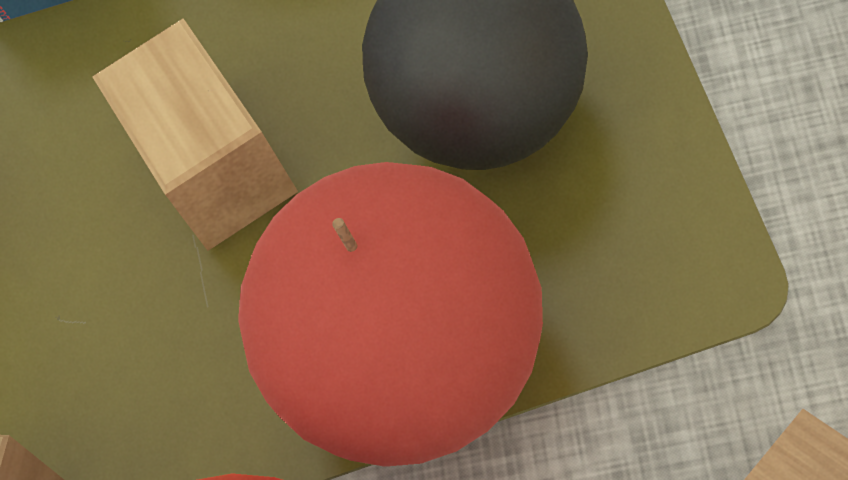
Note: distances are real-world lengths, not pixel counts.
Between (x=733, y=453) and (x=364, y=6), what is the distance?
171mm

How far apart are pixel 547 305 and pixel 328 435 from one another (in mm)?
74

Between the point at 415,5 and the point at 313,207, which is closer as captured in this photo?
the point at 313,207

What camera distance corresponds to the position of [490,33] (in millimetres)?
368

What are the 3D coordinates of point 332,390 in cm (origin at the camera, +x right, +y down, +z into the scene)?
(-1.9, 3.2, 33.2)

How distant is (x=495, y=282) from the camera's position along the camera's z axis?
337 millimetres

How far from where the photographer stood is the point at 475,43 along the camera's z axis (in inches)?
14.46

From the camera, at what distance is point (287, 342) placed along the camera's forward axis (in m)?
0.34

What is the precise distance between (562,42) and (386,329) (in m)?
0.09

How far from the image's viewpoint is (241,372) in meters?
0.40

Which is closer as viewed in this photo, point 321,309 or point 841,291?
point 321,309

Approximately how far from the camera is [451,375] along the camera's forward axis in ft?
1.09

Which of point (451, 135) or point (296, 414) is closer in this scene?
point (296, 414)

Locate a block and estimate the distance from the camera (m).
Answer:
(195, 135), 0.400 m

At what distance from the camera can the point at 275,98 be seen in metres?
0.44

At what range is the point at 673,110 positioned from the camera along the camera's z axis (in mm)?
407

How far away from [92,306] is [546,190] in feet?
0.41

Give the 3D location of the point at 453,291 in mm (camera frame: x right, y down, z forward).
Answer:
(6, 11, 331)
